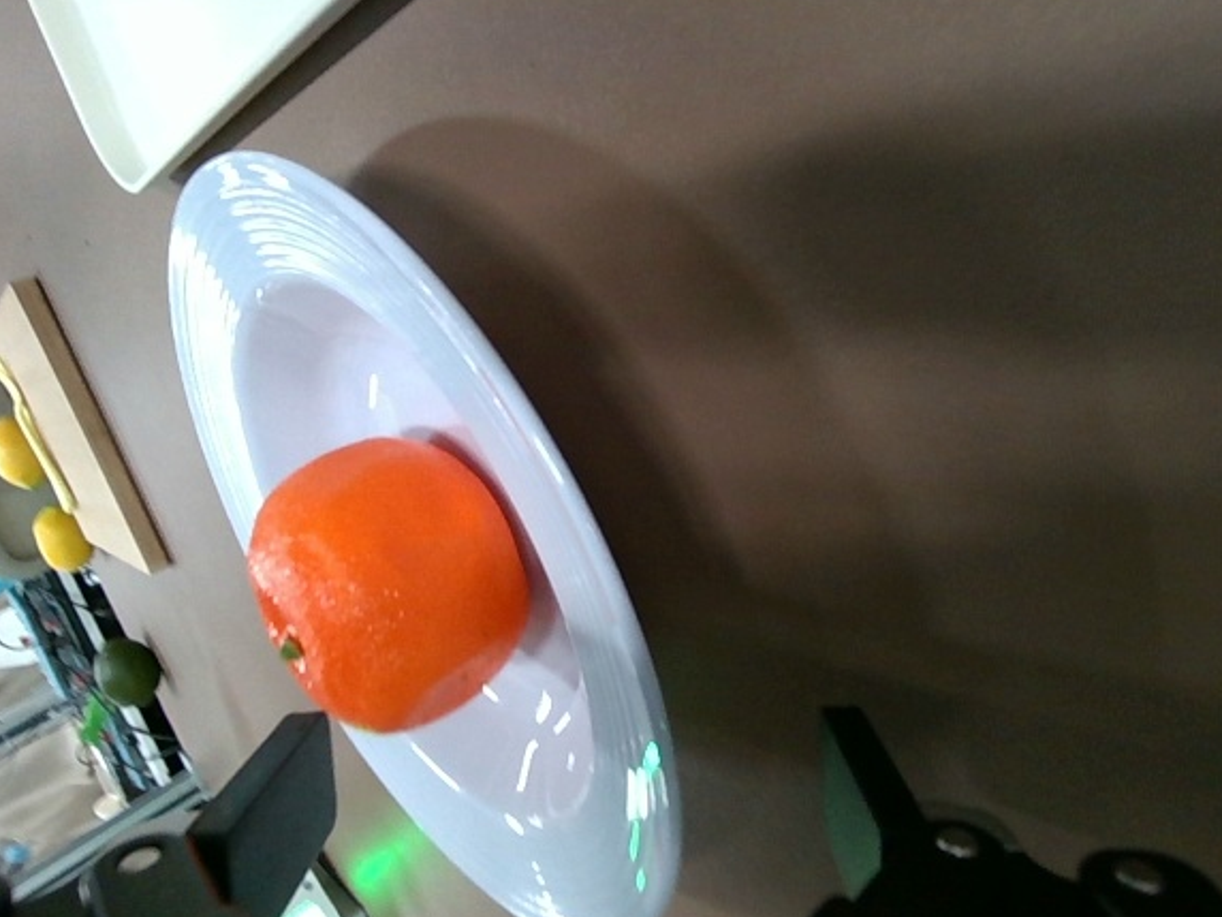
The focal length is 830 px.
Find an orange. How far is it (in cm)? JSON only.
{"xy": [387, 578], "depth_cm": 18.5}
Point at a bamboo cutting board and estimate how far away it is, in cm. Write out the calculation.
Position in the image: (22, 332)
Opposite edges: (5, 294), (143, 571)
Apparent span = √((143 - 5)² + (571 - 294)²) = 309 px
Real span ≈ 23.8 cm
Distance = focal length · real span / apparent span = 830 · 23.8 / 309 = 63.9 cm
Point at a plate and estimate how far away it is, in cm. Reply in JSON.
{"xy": [321, 340], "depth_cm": 22.9}
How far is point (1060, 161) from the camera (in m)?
0.10
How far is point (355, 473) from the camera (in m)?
0.20
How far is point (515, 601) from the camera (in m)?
0.20
